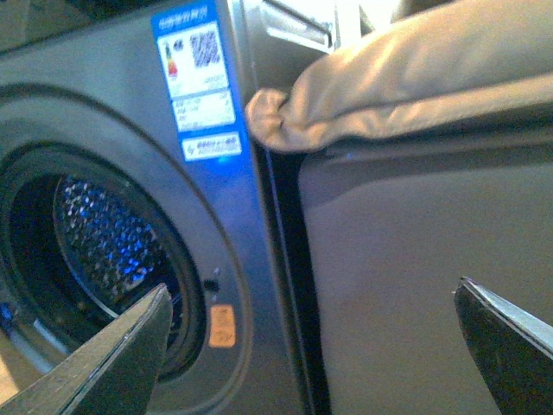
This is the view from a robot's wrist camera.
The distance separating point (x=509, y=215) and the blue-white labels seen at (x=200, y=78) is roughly 282 mm.
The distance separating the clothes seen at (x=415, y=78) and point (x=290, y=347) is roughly 310 mm.
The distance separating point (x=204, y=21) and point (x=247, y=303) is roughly 283 mm.
